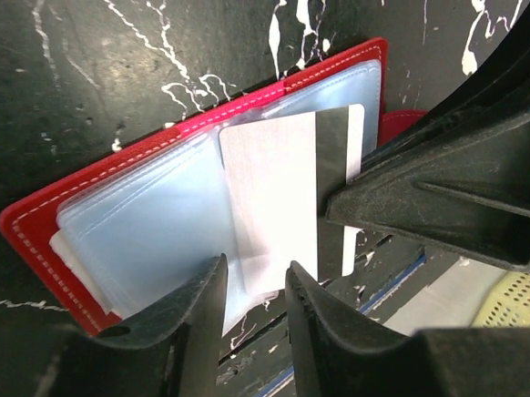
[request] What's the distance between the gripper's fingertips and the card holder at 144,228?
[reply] Around 5.1 cm
